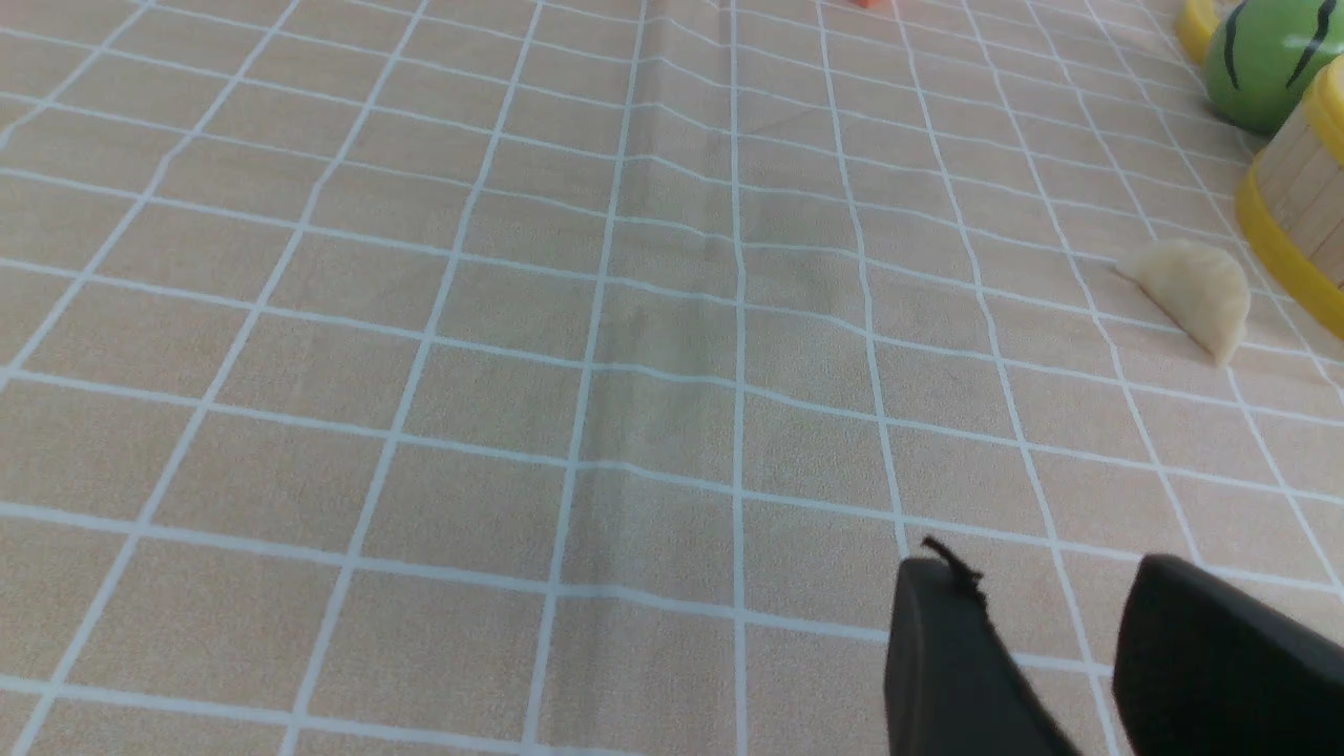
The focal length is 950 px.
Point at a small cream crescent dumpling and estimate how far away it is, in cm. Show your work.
Location: (1191, 295)
Opposite edges: (1153, 244), (1246, 330)
Span in the image = √((1246 - 1153)² + (330 - 244)²) = 127 px
Physical span ≈ 5.6 cm
Depth = focal length · physical span / span in the image = 950 · 5.6 / 127 = 41.9 cm
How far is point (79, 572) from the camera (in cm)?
20.7
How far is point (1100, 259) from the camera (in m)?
0.419
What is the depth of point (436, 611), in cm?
22.1
